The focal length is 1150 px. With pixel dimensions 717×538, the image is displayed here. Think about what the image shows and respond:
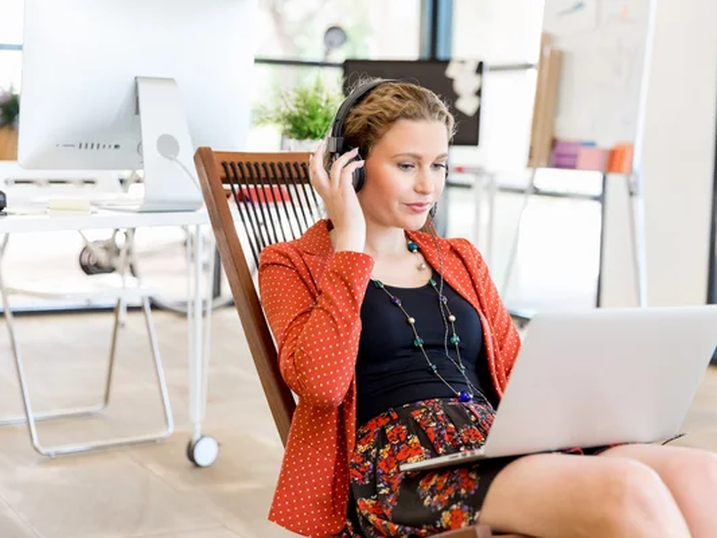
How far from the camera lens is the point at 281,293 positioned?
76.0 inches

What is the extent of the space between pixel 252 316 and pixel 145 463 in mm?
1572

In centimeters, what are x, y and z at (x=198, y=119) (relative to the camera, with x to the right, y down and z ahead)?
(-45, -42, 323)

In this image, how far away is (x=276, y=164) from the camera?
2526mm

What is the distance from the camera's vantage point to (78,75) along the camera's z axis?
2.94m

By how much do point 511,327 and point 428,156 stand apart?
38 cm

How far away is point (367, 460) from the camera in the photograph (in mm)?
1836

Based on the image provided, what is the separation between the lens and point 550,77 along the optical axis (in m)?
4.72

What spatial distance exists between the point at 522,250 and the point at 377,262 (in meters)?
4.27

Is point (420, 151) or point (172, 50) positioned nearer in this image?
point (420, 151)

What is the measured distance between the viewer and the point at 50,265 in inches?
235

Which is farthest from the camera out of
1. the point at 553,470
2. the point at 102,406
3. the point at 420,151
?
the point at 102,406

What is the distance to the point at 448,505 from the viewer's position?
1660 mm

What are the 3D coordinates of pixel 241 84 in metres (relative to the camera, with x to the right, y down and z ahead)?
(-0.33, -0.52, 3.24)

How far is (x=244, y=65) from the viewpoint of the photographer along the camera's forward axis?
3225 mm

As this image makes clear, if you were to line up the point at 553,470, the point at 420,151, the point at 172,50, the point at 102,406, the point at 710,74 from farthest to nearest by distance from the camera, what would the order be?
the point at 710,74 > the point at 102,406 > the point at 172,50 > the point at 420,151 > the point at 553,470

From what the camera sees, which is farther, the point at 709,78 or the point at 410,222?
the point at 709,78

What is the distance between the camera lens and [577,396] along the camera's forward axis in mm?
1607

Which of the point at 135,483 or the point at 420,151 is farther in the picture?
the point at 135,483

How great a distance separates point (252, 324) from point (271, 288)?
0.15 metres

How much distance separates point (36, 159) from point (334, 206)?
131 centimetres

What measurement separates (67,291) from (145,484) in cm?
62

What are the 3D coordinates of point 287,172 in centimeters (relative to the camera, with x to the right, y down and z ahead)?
(-16, -21, 254)
